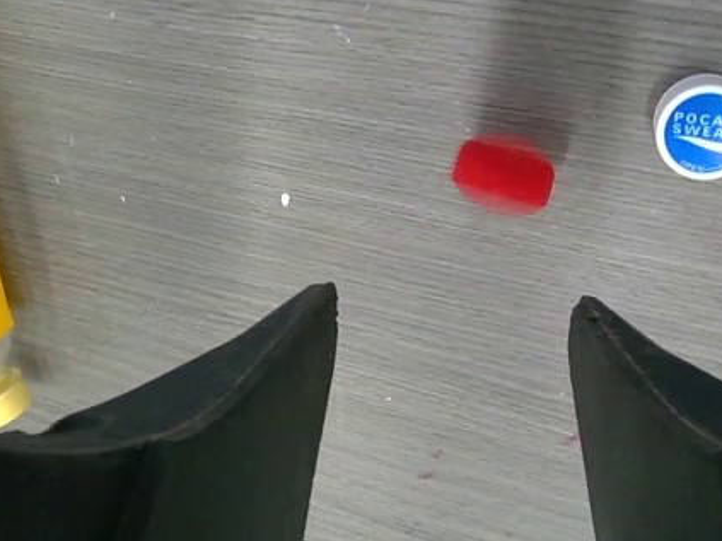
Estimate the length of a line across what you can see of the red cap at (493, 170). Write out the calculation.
Physical span ≈ 3.2 cm
Edge pixels: (456, 161), (552, 185)
Span in the image = √((552 - 456)² + (185 - 161)²) = 99 px
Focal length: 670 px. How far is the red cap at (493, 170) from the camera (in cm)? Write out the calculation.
Depth = focal length × physical span / span in the image = 670 × 3.2 / 99 = 21.7 cm
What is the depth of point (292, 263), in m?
0.276
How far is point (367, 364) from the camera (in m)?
0.286
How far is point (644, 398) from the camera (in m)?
0.089
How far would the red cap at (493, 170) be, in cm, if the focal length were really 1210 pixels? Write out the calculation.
Depth = focal length × physical span / span in the image = 1210 × 3.2 / 99 = 39.1 cm
